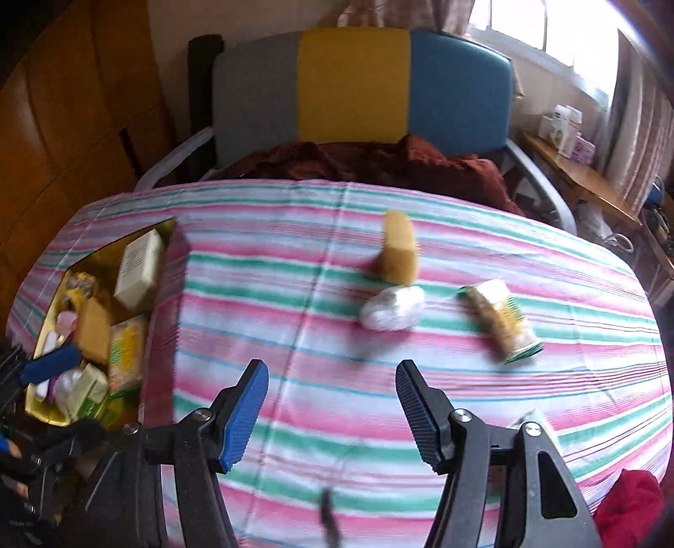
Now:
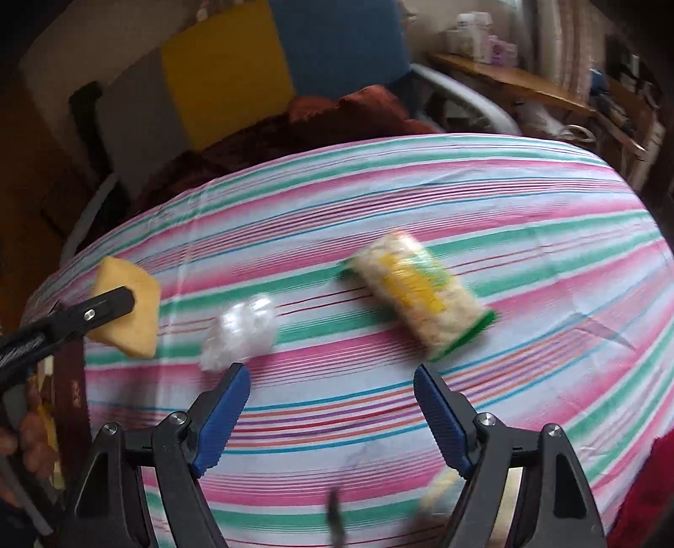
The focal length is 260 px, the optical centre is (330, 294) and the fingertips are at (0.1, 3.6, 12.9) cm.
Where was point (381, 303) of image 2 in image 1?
[483, 320]
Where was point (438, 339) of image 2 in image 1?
[514, 349]
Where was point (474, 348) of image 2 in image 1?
[527, 364]
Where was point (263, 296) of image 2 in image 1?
[418, 290]
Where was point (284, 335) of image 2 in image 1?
[422, 322]
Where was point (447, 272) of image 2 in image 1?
[523, 314]
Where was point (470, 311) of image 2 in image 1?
[532, 340]
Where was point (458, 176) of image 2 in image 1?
[533, 255]
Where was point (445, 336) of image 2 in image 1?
[518, 348]
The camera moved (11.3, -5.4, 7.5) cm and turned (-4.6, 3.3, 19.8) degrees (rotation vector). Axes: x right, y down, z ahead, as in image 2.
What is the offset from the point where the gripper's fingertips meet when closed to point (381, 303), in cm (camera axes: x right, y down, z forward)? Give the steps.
In image 1: (483, 320)
Lens distortion: too large to triangulate
Depth by eye ≈ 18.6 cm
Right of the camera = (x - centre x) * depth / focal length = (381 - 330) * 18.6 / 260 = 3.6 cm
Down from the camera = (y - centre y) * depth / focal length = (303 - 294) * 18.6 / 260 = 0.6 cm
Offset = (right, down, depth) - fingertips = (3.6, 0.6, 18.6) - (0.1, 3.6, 12.9) = (3.5, -3.0, 5.7) cm
Would closing now pinch that exact spot? no
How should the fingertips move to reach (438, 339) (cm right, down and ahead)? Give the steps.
In image 1: (514, 349)
Lens distortion: too large to triangulate
Depth by eye ≈ 14.8 cm
Right of the camera ≈ 6.6 cm
Down from the camera ≈ 2.8 cm
Offset = (right, down, depth) - fingertips = (6.6, 2.8, 14.8) - (0.1, 3.6, 12.9) = (6.5, -0.8, 1.9) cm
Would closing now pinch that exact spot? no
